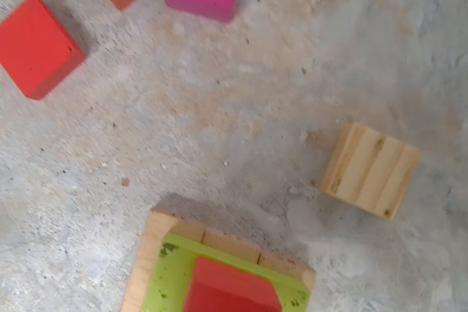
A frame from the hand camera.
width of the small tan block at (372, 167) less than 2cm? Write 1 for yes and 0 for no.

0

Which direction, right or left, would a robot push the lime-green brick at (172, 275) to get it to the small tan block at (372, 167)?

Right

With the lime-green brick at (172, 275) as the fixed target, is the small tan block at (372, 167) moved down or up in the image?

Down

